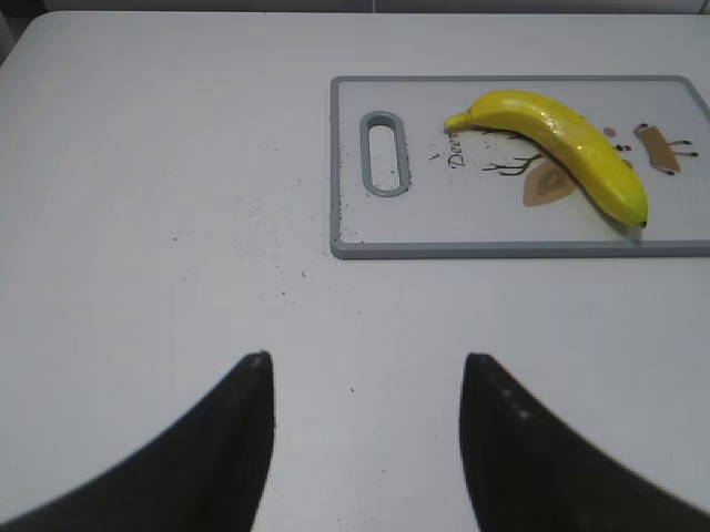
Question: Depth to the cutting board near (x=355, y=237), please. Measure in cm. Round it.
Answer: Approximately 43 centimeters.

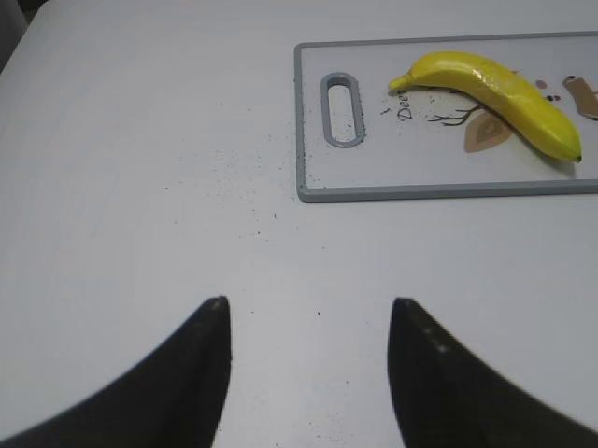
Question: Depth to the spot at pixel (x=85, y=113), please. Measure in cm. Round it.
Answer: Approximately 50 centimeters.

